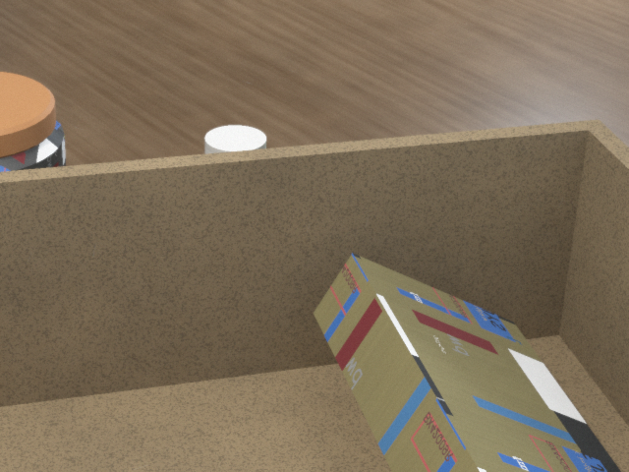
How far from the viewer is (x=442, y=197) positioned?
658 mm

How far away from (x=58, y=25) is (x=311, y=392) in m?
0.525

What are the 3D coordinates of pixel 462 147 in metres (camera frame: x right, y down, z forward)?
(0.069, -0.041, 0.647)

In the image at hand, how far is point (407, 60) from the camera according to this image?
104.9cm

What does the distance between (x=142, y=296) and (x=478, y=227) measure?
0.542ft

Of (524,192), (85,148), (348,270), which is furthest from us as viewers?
(85,148)

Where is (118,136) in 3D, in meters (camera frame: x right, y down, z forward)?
(-0.130, -0.066, 0.916)

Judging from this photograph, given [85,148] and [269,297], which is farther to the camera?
[85,148]

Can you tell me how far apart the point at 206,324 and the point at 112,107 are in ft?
1.107

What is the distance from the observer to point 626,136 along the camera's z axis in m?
0.943

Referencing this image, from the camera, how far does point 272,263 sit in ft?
2.133

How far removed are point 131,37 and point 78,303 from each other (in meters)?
0.476

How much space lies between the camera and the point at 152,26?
109.4cm

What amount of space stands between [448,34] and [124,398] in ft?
1.764

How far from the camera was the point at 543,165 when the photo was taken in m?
0.664

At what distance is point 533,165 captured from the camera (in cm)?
66.3

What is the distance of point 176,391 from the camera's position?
66.4 cm

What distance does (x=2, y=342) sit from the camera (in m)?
0.632

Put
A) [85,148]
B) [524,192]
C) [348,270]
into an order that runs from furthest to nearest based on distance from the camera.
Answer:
[85,148] > [524,192] > [348,270]

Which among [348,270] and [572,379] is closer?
[348,270]

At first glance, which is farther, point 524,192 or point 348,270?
point 524,192

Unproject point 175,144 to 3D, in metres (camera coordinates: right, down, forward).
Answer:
(-0.091, -0.060, 0.909)

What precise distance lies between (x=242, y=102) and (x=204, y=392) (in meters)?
0.349
